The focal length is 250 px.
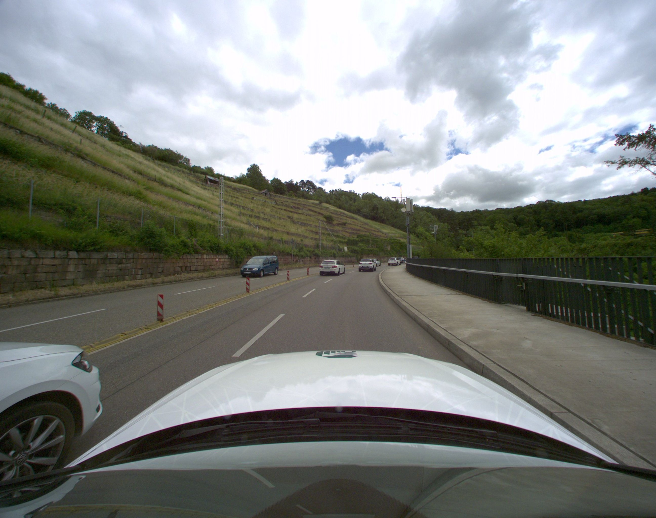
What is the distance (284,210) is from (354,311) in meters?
72.1

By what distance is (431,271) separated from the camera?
1353cm

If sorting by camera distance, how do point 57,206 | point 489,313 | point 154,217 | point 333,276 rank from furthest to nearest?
1. point 333,276
2. point 154,217
3. point 57,206
4. point 489,313

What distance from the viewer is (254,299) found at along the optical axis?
9516 millimetres

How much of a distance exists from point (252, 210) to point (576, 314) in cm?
6219

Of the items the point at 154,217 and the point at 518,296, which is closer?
the point at 518,296

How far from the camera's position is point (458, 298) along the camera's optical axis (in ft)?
26.5

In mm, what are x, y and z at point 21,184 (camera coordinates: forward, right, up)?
(10525, -13354, 3088)

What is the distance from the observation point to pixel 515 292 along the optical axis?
6374 mm

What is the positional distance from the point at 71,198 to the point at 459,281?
18329mm

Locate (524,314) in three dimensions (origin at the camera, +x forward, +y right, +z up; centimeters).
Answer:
(562, 440, -129)

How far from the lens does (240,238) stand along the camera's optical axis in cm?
2658

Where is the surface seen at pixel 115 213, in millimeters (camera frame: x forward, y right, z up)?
(14650, -12981, 2597)

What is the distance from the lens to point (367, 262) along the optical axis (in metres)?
28.8

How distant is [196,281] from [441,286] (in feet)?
49.3

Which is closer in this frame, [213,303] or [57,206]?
[213,303]

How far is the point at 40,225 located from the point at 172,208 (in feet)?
58.7

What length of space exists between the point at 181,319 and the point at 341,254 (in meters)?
49.4

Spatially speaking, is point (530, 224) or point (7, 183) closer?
point (7, 183)

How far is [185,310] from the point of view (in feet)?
24.8

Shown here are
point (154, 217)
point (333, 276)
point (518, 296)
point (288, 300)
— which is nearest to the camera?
point (518, 296)

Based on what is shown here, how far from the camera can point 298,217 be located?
239ft

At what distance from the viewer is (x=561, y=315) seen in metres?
5.04
